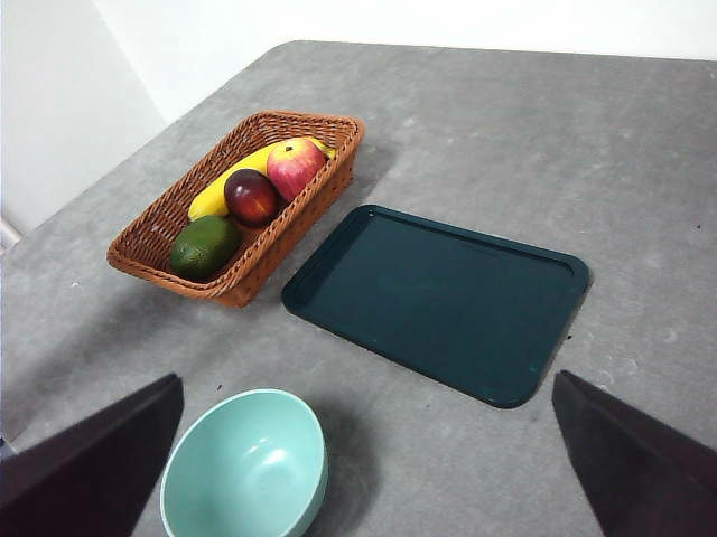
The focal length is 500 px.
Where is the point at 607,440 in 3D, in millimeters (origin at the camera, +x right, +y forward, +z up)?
(46, 98, -33)

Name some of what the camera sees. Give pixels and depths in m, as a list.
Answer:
- dark plum (251, 197): 0.571 m
- wicker basket (146, 229): 0.592 m

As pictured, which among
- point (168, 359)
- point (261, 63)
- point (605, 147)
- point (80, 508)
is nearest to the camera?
point (80, 508)

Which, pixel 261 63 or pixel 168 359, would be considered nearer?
pixel 168 359

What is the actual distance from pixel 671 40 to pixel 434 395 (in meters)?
0.561

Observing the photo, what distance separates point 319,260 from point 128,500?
0.451 meters

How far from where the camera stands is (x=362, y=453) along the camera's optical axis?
15.63 inches

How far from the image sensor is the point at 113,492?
9.5 cm

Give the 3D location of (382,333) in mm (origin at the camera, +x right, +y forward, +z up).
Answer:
(14, 463, -62)

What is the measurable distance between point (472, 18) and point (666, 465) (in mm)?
811

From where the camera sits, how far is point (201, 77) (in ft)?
4.074

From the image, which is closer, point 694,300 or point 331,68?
point 694,300

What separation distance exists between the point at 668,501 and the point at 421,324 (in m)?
0.378

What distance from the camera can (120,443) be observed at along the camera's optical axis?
0.097 m

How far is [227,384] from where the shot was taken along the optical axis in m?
0.473

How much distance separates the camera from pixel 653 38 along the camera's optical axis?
0.651m

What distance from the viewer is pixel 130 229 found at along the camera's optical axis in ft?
1.901

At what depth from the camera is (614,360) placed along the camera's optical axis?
15.64 inches
